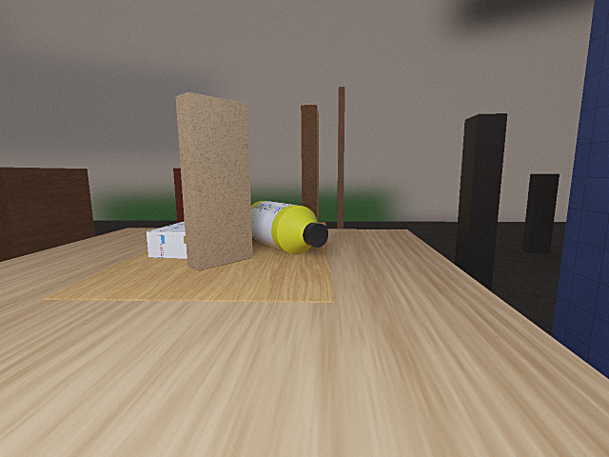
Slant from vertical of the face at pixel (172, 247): 0 degrees
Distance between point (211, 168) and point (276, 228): 109 millimetres
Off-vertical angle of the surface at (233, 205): 0 degrees
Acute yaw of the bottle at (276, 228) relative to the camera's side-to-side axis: 56 degrees
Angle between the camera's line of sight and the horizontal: 10 degrees
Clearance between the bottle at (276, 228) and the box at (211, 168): 26 millimetres
